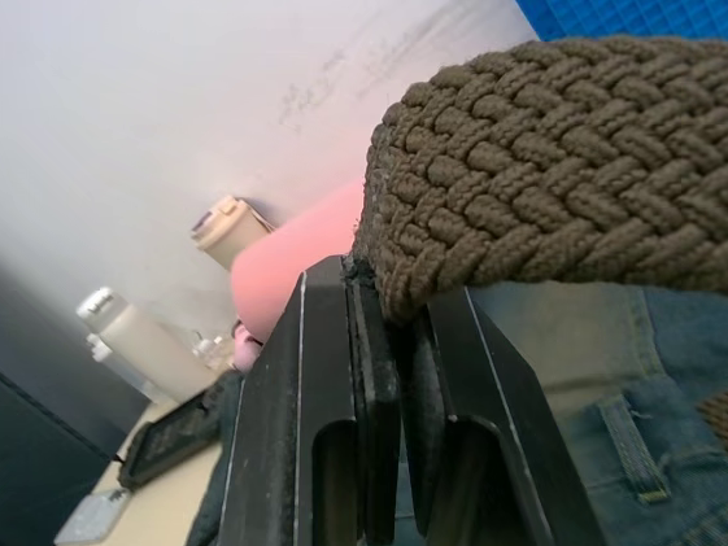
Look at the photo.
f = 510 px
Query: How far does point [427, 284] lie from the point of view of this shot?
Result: 2.5 inches
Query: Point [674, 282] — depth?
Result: 2.4 inches
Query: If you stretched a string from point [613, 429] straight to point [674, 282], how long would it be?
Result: 9.8 inches
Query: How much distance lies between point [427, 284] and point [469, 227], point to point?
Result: 0.3 inches
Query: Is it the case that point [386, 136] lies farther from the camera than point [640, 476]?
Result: No
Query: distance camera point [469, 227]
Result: 2.5 inches
